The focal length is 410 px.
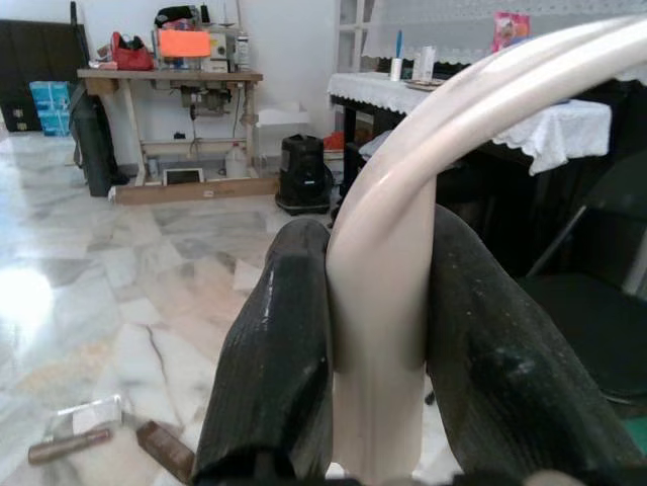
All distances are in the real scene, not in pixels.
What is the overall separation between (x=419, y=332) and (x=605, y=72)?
0.054m

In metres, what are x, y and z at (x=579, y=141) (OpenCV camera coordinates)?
(0.651, -0.241, 1.036)

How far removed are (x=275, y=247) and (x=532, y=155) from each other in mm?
1096

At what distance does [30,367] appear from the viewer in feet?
3.767

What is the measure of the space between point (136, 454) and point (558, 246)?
3.572 feet

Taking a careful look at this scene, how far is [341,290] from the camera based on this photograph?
0.236 feet

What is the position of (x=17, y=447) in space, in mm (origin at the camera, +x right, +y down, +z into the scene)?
(-702, 483, 933)

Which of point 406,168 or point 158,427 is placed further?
point 158,427

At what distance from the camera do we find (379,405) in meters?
0.084

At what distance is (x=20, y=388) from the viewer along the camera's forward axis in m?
1.081

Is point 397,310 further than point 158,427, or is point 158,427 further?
point 158,427

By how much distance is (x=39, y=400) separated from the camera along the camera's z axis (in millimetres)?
1048

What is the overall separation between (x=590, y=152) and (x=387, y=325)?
122.4 cm

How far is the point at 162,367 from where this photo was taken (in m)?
1.169

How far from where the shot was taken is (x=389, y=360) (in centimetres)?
7.9

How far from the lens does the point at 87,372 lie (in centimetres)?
114.2

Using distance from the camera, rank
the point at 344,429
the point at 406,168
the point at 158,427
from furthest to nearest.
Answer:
the point at 158,427
the point at 344,429
the point at 406,168
